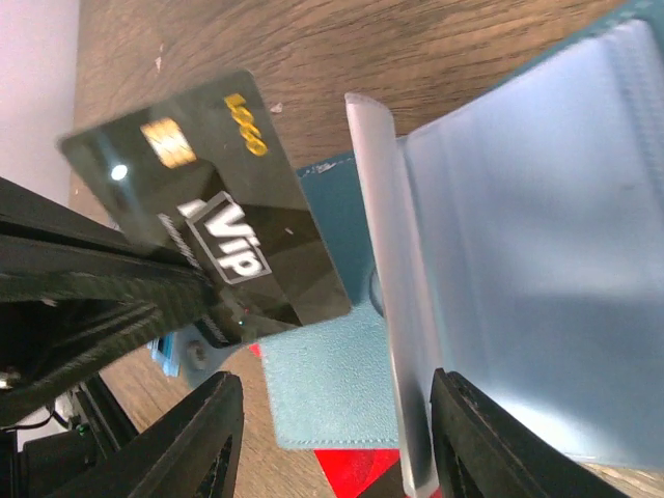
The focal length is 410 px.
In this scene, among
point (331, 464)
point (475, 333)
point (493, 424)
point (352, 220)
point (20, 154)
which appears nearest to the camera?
point (493, 424)

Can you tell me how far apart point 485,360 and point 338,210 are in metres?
0.069

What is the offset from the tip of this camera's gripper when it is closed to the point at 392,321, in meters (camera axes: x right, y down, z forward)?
(0.014, -0.017, 0.003)

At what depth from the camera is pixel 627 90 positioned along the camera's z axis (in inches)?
3.67

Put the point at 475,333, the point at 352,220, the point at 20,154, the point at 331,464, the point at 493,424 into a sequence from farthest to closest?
the point at 20,154 → the point at 331,464 → the point at 352,220 → the point at 475,333 → the point at 493,424

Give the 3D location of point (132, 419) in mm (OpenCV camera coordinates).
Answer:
(-187, 162, 380)

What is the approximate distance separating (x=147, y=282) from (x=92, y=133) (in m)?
0.043

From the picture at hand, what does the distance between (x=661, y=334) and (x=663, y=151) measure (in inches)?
1.60

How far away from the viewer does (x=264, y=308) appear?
13.5 centimetres

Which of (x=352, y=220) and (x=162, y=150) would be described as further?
(x=352, y=220)

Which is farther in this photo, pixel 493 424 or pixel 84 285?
pixel 84 285

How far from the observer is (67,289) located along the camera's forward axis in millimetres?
111

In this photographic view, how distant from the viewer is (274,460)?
21.0cm

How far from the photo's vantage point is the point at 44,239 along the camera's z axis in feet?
0.394

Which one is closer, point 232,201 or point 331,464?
point 232,201

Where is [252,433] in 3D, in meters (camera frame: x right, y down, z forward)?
(-0.043, 0.103, 0.226)

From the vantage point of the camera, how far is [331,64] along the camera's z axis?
182 millimetres

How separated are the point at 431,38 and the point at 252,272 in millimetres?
104

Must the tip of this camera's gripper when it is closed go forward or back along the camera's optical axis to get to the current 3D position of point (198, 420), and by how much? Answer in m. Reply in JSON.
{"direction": "back", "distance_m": 0.025}

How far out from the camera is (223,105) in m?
0.096

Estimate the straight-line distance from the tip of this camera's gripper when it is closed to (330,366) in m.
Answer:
0.053

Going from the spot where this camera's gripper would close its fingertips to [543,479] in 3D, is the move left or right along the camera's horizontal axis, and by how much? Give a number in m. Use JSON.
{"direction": "right", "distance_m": 0.027}

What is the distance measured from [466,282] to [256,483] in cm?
17.6

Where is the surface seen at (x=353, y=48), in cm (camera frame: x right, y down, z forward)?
(1.0, -8.6, 17.2)

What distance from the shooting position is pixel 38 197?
0.420 feet

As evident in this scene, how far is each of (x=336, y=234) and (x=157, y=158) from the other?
0.066 metres

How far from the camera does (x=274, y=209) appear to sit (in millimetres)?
113
